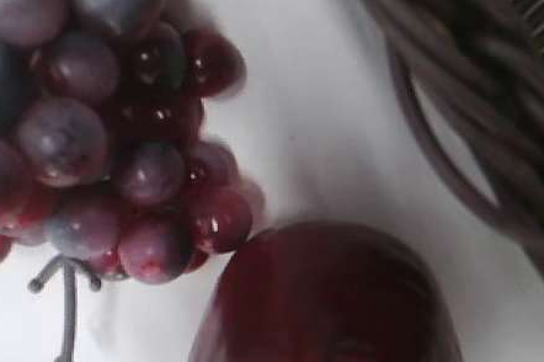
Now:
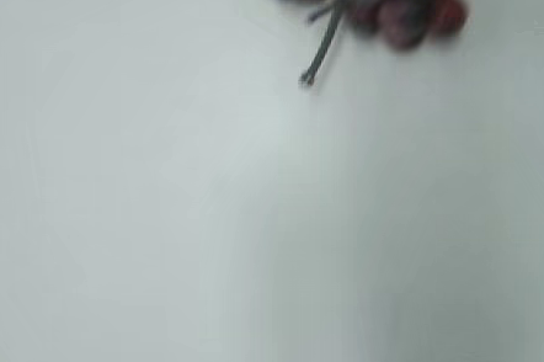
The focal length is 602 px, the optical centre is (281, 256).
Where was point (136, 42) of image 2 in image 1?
out of view
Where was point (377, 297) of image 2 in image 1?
out of view
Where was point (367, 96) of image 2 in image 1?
out of view
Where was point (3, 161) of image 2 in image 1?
out of view
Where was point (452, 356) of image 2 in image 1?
out of view
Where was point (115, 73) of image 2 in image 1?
out of view
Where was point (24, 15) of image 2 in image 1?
out of view
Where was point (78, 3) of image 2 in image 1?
out of view
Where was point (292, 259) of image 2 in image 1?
out of view
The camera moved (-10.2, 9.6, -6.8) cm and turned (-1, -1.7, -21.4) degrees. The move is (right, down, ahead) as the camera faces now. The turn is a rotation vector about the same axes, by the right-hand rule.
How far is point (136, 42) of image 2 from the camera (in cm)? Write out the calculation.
In image 1: out of view, so can't triangulate
Estimated depth ≈ 27.8 cm
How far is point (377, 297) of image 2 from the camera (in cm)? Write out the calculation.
In image 1: out of view, so can't triangulate
Estimated depth ≈ 28.7 cm
